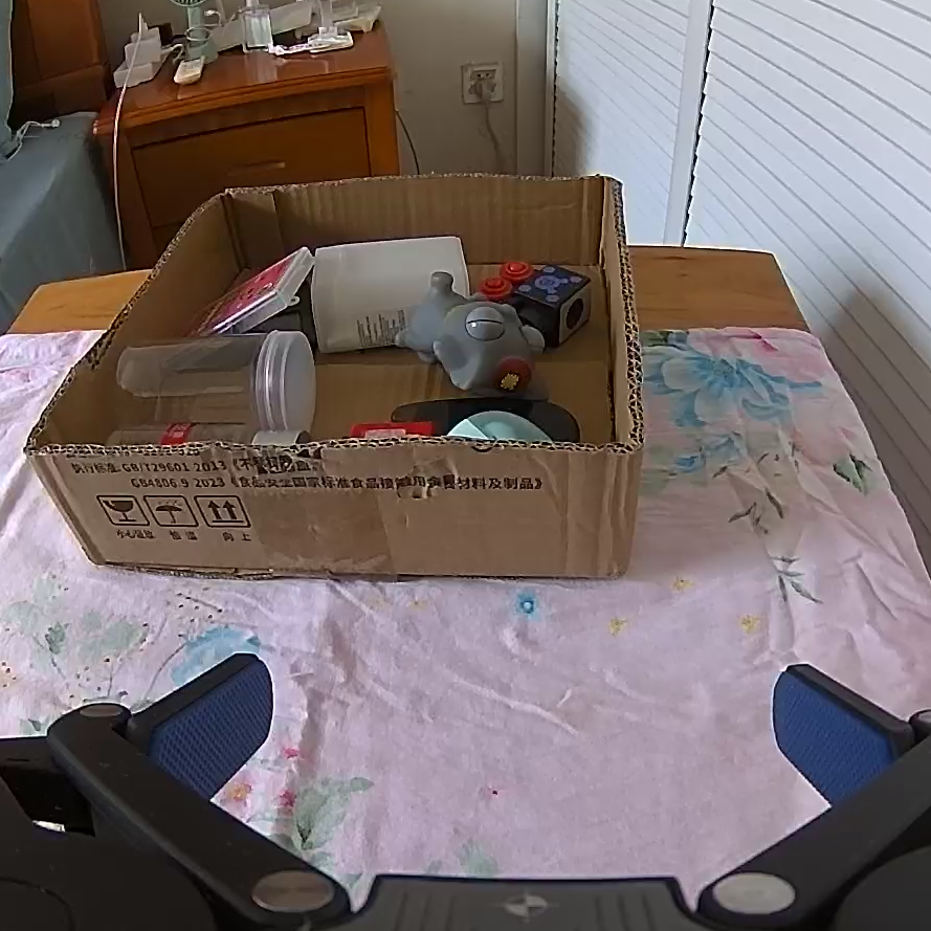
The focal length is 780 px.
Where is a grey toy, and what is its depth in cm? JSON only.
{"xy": [485, 346], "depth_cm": 34.0}
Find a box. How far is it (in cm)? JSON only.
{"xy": [339, 507], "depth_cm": 29.3}
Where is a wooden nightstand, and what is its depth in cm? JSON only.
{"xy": [264, 119], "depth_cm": 104.4}
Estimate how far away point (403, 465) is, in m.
0.277
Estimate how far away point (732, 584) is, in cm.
32.3
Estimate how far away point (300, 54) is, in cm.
110.0
